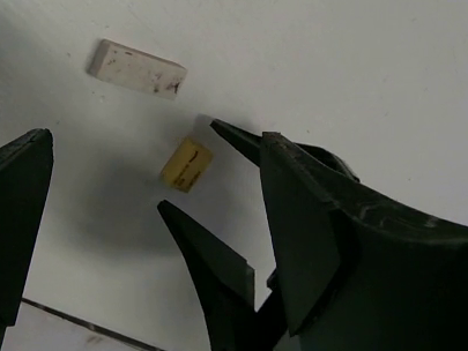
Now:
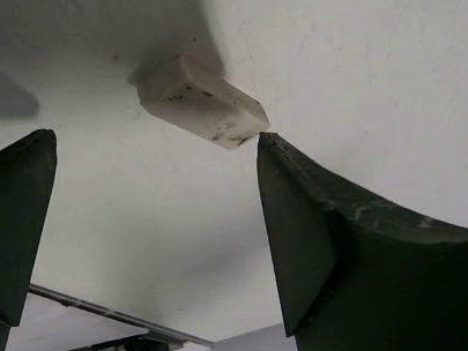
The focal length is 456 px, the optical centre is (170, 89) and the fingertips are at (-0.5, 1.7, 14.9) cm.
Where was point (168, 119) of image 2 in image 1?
[116, 82]
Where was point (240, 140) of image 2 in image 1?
[174, 87]
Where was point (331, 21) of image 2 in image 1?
out of view
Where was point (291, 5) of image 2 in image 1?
out of view
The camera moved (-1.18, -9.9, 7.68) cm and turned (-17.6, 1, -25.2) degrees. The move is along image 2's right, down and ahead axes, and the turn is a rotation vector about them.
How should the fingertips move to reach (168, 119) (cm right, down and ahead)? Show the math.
Same point in image 1: (116, 82)
Lens distortion: small
With the camera's turn undone = (116, 82) rotated by (17.6, -1, 25.2) degrees = (145, -85)
Disparity in y = -85 - 119 = -204 px
Pixels from centre = -85 - 89 = -174 px
Depth = (focal length × move down - pixels from centre × move ahead) / disparity = (456 × (-9.9) - (-174) × 7.68) / (-204) = (-4514.4 - (-1336.32)) / (-204) = -3178.08 / (-204) = 15.6 cm
Right of the camera = (x - centre x) × depth / focal length = (168 - 170) × 15.6 / 456 = -0.1 cm
Down from the camera = (y - centre y) × depth / focal length = (119 - 89) × 15.6 / 456 = 1.0 cm
From the fingertips = (right, down, depth) - fingertips = (-0.1, 1.0, 15.6) - (-0.5, 1.7, 14.9) = (0.4, -0.7, 0.7) cm
If I closed now, would that point be between the fingertips? maybe
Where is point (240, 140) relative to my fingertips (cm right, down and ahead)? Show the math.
Same point in image 1: (174, 87)
Lens distortion: small
With the camera's turn undone = (174, 87) rotated by (17.6, -1, 25.2) degrees = (198, -53)
Disparity in y = -53 - 140 = -193 px
Pixels from centre = -53 - 89 = -142 px
Depth = (focal length × move down - pixels from centre × move ahead) / disparity = (456 × (-9.9) - (-142) × 7.68) / (-193) = (-4514.4 - (-1090.56)) / (-193) = -3423.84 / (-193) = 17.7 cm
Right of the camera = (x - centre x) × depth / focal length = (240 - 170) × 17.7 / 456 = 2.7 cm
Down from the camera = (y - centre y) × depth / focal length = (140 - 89) × 17.7 / 456 = 2.0 cm
From the fingertips = (right, down, depth) - fingertips = (2.7, 2.0, 17.7) - (-0.5, 1.7, 14.9) = (3.2, 0.3, 2.8) cm
If I closed now, would that point be between the fingertips? no
